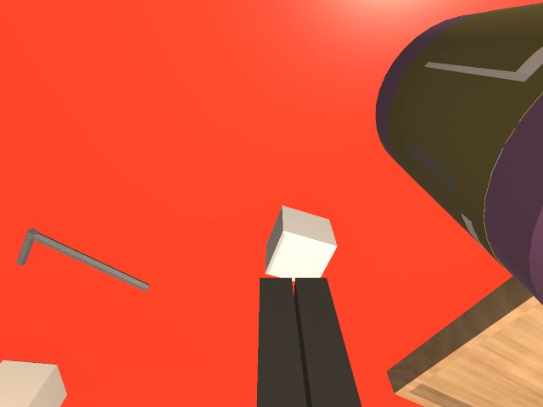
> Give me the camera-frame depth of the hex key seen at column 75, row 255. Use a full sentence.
The distance from the camera to the hex key seen at column 75, row 255 comes out to 13.9cm.
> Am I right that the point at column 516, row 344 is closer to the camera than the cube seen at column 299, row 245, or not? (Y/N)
N
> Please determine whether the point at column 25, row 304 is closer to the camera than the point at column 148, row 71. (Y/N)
N
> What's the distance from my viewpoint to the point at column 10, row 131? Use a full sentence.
Seen from the camera, the point at column 10, row 131 lies at a depth of 11.5cm.
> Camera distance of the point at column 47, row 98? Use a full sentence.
Measured from the camera, the point at column 47, row 98 is 10.9cm away.
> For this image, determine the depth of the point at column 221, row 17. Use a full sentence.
Seen from the camera, the point at column 221, row 17 lies at a depth of 9.6cm.
